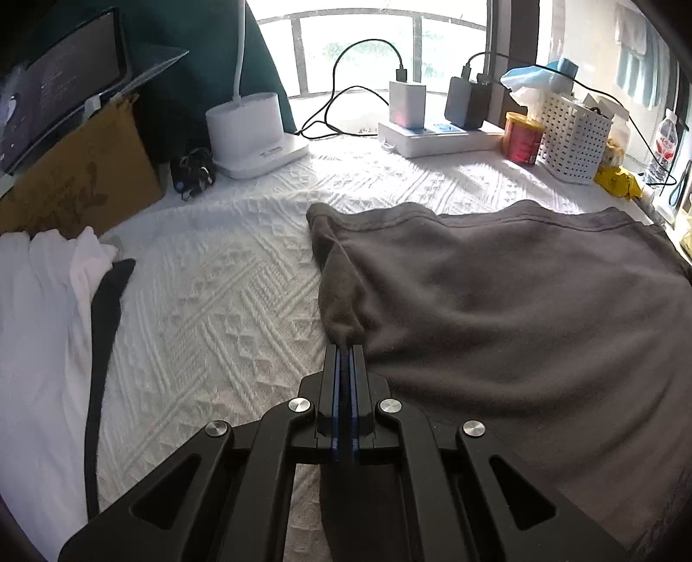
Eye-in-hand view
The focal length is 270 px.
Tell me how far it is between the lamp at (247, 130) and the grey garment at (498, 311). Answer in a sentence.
Going straight from the lamp at (247, 130) to the grey garment at (498, 311) covers 28.4 centimeters.
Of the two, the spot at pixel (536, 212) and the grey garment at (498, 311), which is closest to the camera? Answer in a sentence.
Between the spot at pixel (536, 212) and the grey garment at (498, 311), the lens is nearest to the grey garment at (498, 311).
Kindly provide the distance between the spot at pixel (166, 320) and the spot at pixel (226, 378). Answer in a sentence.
The spot at pixel (166, 320) and the spot at pixel (226, 378) sit about 6.2 centimeters from each other.
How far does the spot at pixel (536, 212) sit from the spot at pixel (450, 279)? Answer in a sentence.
From the spot at pixel (450, 279) to the spot at pixel (536, 212) it is 12.6 centimeters.
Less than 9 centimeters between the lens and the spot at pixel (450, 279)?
No
